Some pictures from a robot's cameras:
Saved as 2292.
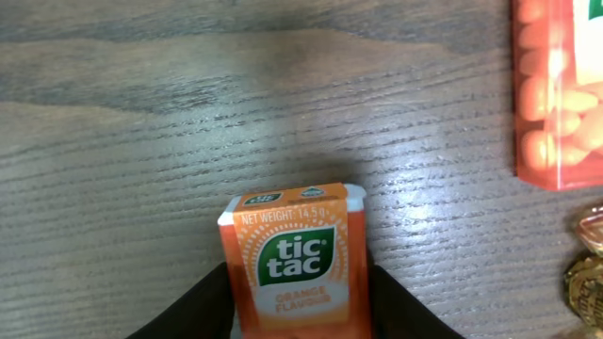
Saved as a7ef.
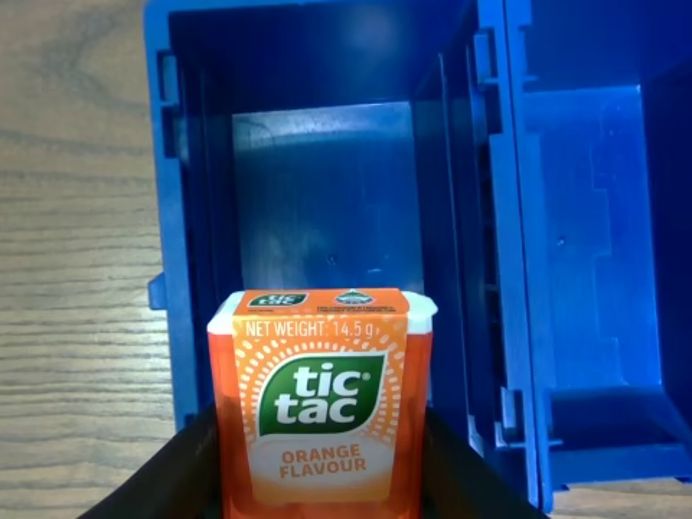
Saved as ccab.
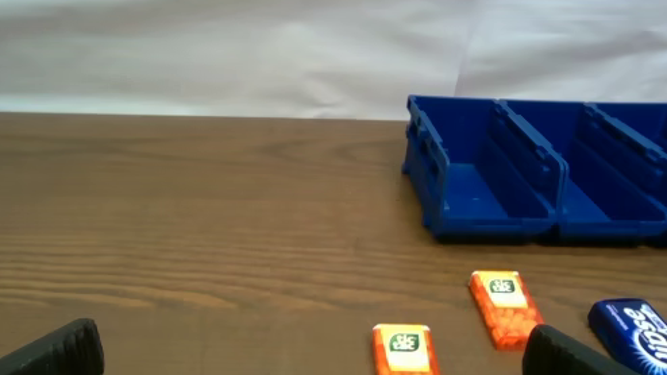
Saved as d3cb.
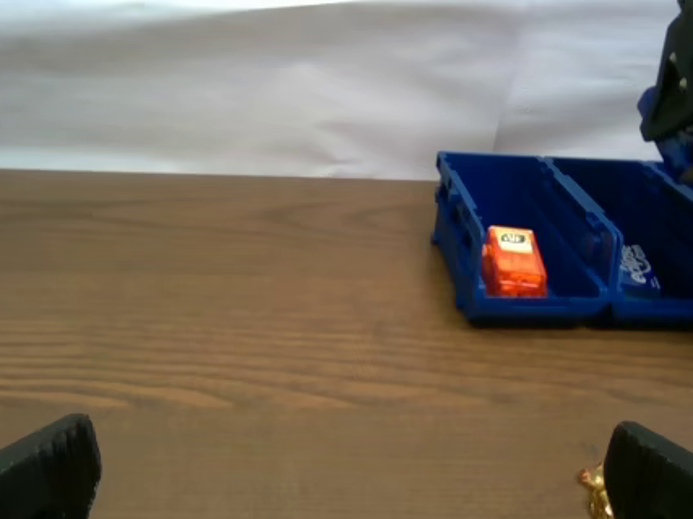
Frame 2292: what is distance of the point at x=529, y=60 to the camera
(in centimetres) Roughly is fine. 8 cm
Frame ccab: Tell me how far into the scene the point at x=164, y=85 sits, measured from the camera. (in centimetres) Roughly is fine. 58 cm
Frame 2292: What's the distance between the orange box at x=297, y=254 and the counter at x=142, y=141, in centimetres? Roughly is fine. 6 cm
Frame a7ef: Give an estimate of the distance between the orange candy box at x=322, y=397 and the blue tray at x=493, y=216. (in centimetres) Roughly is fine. 8 cm
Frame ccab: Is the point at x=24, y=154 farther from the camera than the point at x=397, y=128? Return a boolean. False
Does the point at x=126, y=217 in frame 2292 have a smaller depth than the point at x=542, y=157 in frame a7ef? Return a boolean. True
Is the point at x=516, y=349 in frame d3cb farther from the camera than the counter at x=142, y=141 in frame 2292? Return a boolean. True
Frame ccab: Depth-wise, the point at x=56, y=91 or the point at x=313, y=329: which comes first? The point at x=313, y=329
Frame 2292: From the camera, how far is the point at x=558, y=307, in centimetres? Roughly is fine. 10 cm
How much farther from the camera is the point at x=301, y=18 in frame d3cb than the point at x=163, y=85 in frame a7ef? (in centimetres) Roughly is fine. 40 cm
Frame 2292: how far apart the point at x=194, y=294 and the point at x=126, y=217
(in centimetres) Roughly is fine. 4 cm
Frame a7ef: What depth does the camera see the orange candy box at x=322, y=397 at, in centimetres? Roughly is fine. 8 cm
